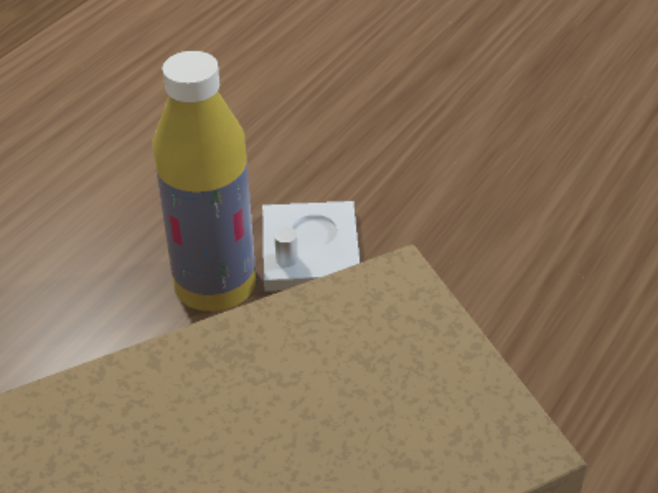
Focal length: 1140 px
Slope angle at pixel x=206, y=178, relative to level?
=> Approximately 90 degrees.
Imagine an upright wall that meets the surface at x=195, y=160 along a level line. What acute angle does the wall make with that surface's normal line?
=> Approximately 69 degrees.
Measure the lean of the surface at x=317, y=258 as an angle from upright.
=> Approximately 90 degrees.
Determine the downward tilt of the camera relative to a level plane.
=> Approximately 44 degrees.
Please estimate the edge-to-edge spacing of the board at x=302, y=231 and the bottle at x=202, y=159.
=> Approximately 0.2 inches.
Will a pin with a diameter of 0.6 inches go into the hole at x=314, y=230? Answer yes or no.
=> Yes.
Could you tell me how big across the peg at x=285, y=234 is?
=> Approximately 0.6 inches.
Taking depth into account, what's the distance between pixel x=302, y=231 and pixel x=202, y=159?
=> Approximately 5.5 inches.
